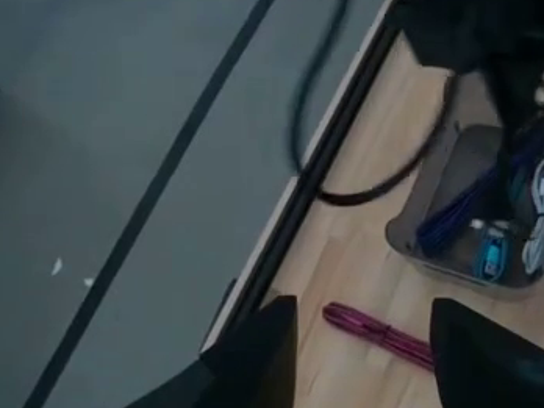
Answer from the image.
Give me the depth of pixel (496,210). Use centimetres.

approximately 48.2 cm

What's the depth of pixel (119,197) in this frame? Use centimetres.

approximately 196.0 cm

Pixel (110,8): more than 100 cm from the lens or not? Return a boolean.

true

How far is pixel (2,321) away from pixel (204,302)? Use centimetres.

approximately 85.6 cm

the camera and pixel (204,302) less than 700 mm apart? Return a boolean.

false

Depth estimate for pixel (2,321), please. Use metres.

approximately 1.949 m

